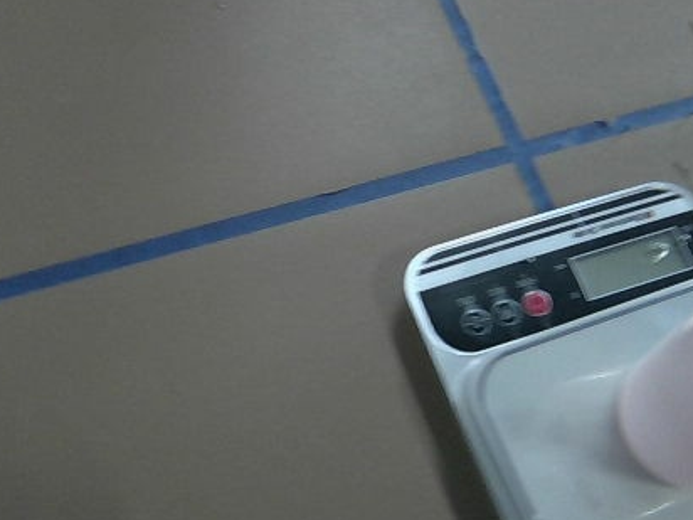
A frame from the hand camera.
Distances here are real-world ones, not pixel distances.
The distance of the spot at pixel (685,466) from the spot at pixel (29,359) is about 272 mm.
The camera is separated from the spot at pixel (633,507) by 313 mm.
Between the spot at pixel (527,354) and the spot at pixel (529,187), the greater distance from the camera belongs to the spot at pixel (529,187).
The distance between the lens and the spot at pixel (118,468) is 327 mm.
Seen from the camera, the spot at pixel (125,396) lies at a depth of 338 mm.
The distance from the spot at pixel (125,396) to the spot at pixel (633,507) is 217 mm.
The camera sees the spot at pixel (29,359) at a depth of 339 mm.
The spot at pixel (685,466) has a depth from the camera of 290 mm.
